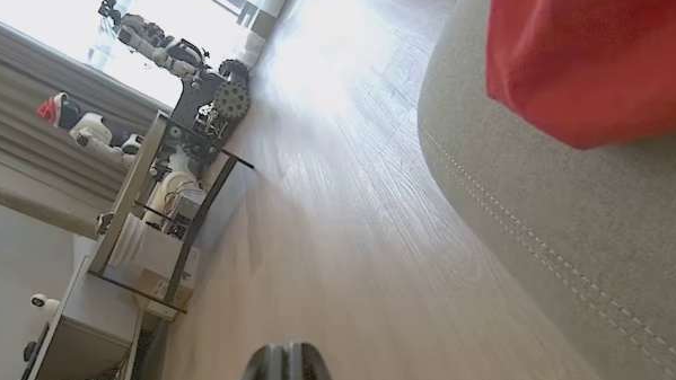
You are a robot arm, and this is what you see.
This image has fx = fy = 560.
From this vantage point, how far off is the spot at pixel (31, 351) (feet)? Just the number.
7.3
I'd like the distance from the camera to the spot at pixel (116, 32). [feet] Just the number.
10.6
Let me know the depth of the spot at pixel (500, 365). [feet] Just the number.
2.3
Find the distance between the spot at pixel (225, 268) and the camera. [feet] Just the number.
7.1
